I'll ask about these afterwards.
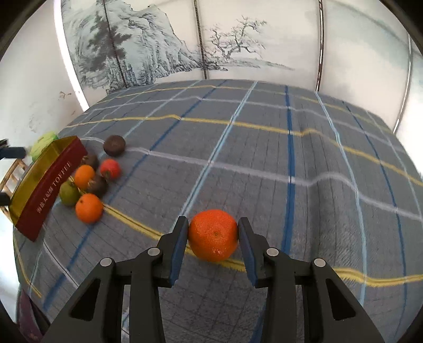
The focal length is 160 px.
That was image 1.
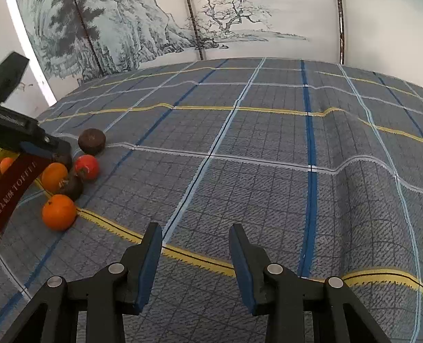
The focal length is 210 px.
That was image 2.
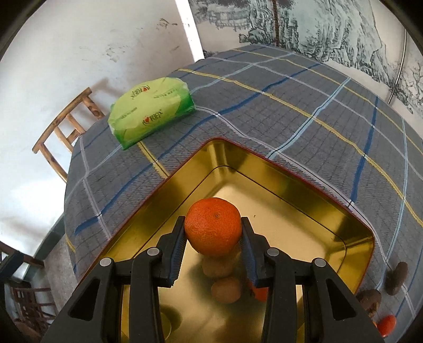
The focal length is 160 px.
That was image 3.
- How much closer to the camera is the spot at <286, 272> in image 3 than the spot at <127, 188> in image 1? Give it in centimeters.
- 13.4 centimetres
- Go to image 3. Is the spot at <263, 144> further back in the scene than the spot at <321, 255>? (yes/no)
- yes
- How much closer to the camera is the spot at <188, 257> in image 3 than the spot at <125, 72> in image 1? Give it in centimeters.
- 53.4 centimetres
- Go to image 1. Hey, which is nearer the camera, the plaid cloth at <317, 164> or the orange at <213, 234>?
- the orange
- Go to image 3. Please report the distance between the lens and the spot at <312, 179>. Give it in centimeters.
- 14.7 centimetres
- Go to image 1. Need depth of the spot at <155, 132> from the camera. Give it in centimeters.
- 28.5 centimetres
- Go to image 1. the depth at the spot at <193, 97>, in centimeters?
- 39.4 centimetres
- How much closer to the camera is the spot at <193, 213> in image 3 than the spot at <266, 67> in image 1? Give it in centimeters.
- 40.6 centimetres
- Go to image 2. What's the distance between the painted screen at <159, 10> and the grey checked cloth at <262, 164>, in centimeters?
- 74.0 centimetres
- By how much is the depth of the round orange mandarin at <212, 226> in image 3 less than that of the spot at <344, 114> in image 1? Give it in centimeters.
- 20.0 centimetres
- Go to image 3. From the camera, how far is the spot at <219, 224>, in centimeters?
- 9.9 centimetres
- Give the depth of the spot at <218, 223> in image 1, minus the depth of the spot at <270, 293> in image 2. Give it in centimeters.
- 4.7 centimetres
